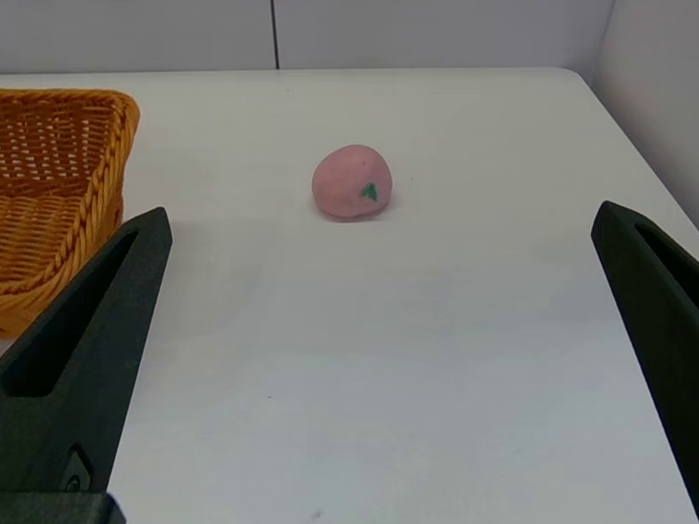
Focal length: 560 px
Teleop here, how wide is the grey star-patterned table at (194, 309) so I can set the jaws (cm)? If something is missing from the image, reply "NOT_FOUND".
NOT_FOUND
